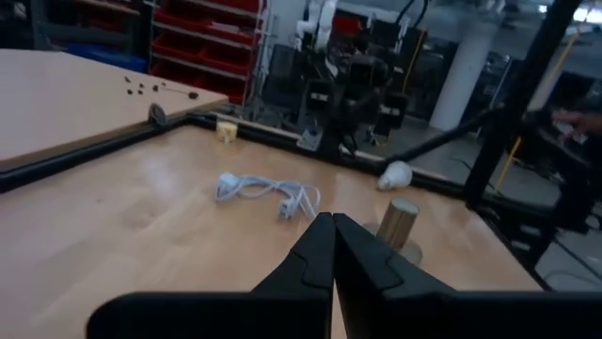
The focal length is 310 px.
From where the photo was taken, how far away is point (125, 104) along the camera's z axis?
76.9 cm

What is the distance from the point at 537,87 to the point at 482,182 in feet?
0.733

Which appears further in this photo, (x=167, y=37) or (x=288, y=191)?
(x=167, y=37)

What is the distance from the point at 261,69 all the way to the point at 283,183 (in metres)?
3.262

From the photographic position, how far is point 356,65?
56.8 centimetres

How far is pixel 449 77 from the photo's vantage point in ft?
15.661

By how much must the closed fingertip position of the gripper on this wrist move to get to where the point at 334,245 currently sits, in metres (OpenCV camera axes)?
(-0.002, 0.000, -0.030)

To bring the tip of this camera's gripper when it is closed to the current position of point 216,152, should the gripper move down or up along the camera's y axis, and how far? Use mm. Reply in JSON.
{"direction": "up", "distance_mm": 61}

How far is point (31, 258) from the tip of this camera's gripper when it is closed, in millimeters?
316

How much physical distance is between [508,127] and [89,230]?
0.758 meters

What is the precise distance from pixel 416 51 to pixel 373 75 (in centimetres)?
452.7

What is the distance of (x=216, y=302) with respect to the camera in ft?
0.115

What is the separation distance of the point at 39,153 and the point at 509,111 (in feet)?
2.809

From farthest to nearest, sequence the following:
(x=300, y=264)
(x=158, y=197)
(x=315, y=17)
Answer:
(x=315, y=17) → (x=158, y=197) → (x=300, y=264)

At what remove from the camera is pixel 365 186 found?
2.197 feet

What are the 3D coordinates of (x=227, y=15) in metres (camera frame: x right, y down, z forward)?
(-0.806, -1.653, 3.197)

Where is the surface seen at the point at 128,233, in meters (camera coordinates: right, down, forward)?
(-0.198, 0.069, 0.342)

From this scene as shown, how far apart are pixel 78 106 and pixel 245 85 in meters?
2.823

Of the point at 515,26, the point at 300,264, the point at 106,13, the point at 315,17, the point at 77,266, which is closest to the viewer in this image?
the point at 300,264

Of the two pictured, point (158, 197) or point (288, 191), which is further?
point (288, 191)

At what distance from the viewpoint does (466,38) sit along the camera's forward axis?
462.2 cm

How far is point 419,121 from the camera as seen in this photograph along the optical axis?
4.998 meters

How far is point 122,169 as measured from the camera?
1.559ft

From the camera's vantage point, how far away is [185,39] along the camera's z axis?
331.7 centimetres

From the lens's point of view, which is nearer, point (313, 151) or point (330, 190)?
point (330, 190)

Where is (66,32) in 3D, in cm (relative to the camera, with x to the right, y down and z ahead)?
(-219.7, -129.3, 278.9)

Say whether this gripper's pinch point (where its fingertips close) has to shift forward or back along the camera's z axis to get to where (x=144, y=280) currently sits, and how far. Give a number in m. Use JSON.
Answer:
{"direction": "forward", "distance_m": 0.178}
